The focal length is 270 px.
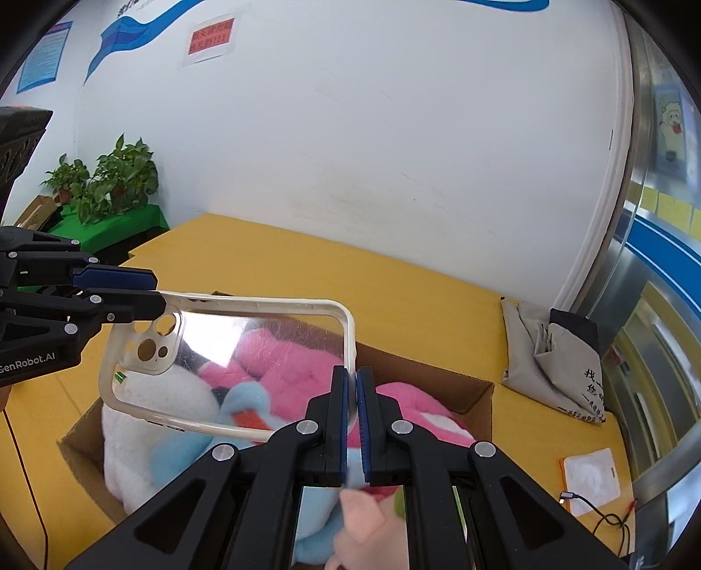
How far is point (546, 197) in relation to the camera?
0.565 metres

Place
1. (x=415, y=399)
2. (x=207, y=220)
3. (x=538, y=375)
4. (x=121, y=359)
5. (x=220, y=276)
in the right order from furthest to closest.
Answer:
1. (x=207, y=220)
2. (x=220, y=276)
3. (x=538, y=375)
4. (x=415, y=399)
5. (x=121, y=359)

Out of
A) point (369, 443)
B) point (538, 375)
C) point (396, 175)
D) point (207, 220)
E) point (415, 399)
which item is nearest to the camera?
point (369, 443)

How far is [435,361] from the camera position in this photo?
1.576 feet

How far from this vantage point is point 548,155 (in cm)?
50.0

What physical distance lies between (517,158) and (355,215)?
1.697 ft

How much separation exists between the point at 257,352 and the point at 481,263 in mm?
762

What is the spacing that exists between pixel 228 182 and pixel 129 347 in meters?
0.915

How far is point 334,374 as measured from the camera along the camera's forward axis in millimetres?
108

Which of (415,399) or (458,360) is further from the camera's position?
(458,360)

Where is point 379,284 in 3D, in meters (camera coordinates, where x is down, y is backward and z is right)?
(-0.044, -0.680, 0.083)

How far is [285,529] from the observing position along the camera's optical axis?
0.133 feet

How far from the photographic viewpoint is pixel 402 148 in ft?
2.112

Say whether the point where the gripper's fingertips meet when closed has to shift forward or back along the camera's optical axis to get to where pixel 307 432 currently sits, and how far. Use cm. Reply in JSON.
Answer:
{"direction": "back", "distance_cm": 5.5}

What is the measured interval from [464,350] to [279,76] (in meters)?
0.931

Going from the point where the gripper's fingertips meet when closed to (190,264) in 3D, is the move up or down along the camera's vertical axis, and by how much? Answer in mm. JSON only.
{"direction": "up", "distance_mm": 134}

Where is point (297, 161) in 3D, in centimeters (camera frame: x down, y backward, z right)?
(-43.6, -75.0, -15.3)

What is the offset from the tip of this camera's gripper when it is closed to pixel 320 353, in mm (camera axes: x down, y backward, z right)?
(-8, -15, -15)

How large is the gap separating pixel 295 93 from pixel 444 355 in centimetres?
82.5

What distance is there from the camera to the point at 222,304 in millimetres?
145

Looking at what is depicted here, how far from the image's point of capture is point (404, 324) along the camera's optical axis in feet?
1.836

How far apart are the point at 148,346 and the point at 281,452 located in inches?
5.03

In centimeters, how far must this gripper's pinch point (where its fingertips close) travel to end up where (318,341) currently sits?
2.8

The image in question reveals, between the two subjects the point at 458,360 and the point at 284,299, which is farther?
the point at 458,360

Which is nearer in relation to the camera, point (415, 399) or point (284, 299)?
point (284, 299)

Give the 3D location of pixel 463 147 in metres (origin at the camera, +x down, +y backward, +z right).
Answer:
(-0.412, -0.585, 0.314)

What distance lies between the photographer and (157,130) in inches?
31.81
